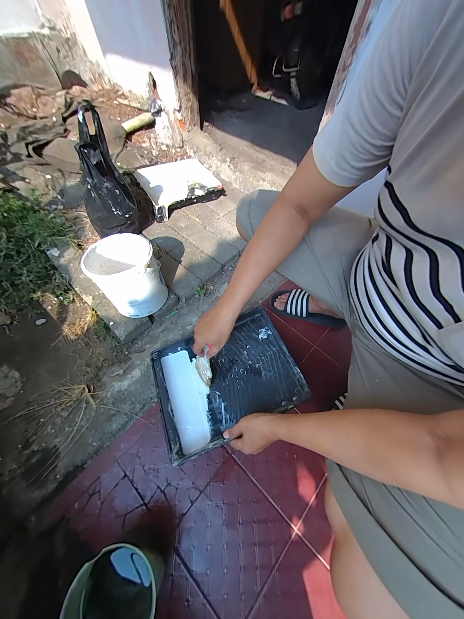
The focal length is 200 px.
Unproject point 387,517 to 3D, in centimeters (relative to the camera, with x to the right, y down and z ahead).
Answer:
(19.1, 25.6, 24.5)

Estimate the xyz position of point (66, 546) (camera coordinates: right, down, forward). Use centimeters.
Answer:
(-35.7, 51.2, 43.2)

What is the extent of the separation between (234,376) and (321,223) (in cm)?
42.3

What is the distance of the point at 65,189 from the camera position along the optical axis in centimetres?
98.5

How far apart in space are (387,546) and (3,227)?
4.645 feet

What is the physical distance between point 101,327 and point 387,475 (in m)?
0.785

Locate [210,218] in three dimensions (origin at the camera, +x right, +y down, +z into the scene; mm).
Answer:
(-104, -429, 943)

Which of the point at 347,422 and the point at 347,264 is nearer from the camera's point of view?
the point at 347,422

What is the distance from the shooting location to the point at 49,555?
16.95 inches

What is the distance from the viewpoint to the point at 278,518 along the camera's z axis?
1.506 ft

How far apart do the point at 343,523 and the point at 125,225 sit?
3.141 feet

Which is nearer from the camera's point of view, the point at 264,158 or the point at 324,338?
the point at 324,338

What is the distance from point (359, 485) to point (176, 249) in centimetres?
84.6

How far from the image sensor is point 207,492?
1.551 ft

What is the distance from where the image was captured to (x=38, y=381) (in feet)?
1.996

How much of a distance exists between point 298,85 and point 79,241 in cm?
180.2

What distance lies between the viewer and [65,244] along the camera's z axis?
31.58 inches

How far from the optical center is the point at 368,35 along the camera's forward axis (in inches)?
19.81

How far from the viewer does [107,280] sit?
1.716 ft

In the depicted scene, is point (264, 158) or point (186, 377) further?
point (264, 158)

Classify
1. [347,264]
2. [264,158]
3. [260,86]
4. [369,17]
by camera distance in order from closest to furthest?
[347,264] < [369,17] < [264,158] < [260,86]

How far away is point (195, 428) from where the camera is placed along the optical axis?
0.522 m

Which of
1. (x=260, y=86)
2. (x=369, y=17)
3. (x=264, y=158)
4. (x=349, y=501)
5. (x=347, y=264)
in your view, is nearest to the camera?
(x=349, y=501)
